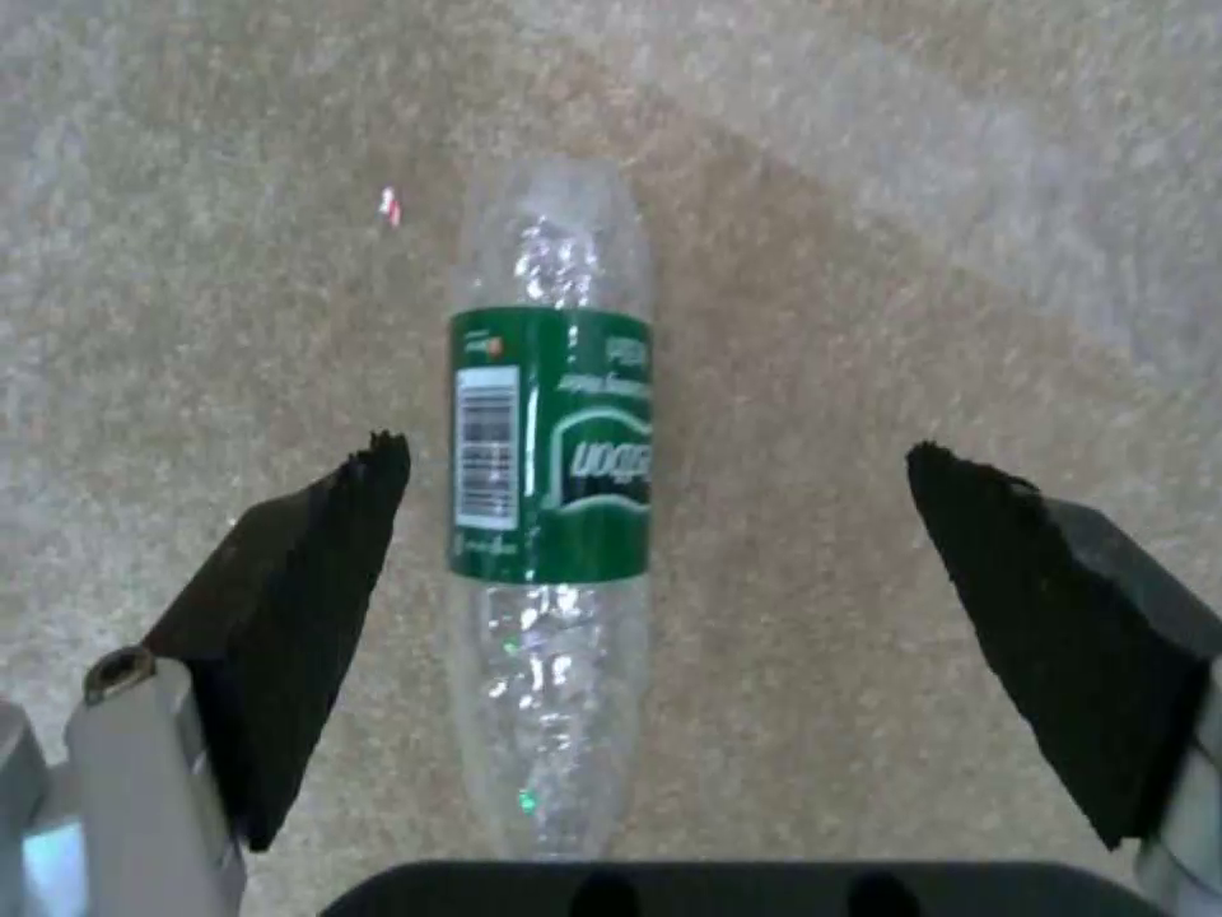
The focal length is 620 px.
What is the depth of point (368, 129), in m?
0.225
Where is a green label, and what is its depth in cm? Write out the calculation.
Location: (554, 399)
Endpoints: (453, 444), (651, 445)
Size in pixels = √((651 - 453)² + (445 - 444)²) = 198 px
True size ≈ 5.6 cm
Depth = focal length × true size / size in pixels = 620 × 5.6 / 198 = 17.5 cm
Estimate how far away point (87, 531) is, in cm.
21.4
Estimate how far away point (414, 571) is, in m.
0.216
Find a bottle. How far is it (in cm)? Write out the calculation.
Location: (549, 326)
Endpoints: (452, 508), (648, 510)
Size in pixels = √((648 - 452)² + (510 - 508)²) = 196 px
True size ≈ 5.5 cm
Depth = focal length × true size / size in pixels = 620 × 5.5 / 196 = 17.4 cm
